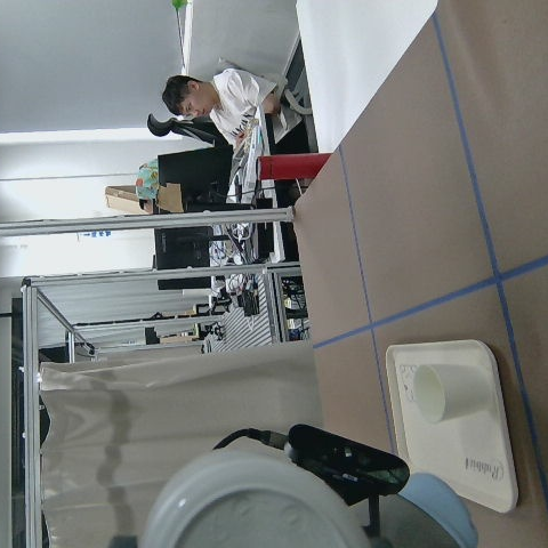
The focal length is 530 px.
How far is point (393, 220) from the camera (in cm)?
94.2
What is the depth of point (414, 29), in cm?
101.3
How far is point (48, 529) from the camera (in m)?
1.820
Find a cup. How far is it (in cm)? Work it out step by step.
Position in the image: (450, 391)
Endpoints: (453, 364), (453, 418)
Size in the image = 418 - 364 = 54 px
Real size: about 7.2 cm
Depth = focal length * real size / size in the image = 530 * 7.2 / 54 = 70.7 cm
